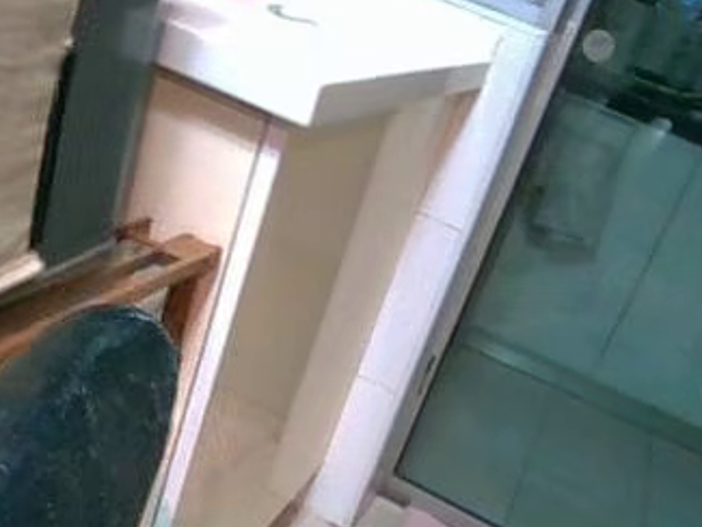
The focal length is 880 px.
Prompt: Depth reading at the surface at (374,435)?
Response: 1304 millimeters

Prompt: What's the depth to the surface at (31,176)?
Response: 499 millimeters

Prompt: Give the depth of the surface at (152,443) relative to the camera.
Response: 94 millimeters

Prompt: Estimate the distance between the camera and the surface at (325,126).
Response: 748 millimeters

Prompt: Are the camera and the surface at (89,204) separated by more than 1000 millimeters?
Response: no

